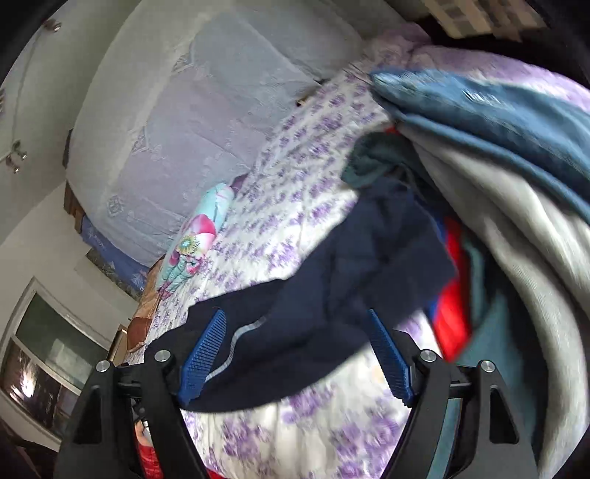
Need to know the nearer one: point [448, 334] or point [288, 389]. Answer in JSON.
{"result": "point [448, 334]"}
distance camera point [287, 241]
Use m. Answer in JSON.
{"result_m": 0.399}
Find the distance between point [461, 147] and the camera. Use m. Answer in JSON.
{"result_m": 0.137}
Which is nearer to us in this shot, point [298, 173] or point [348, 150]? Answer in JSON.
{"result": "point [348, 150]"}
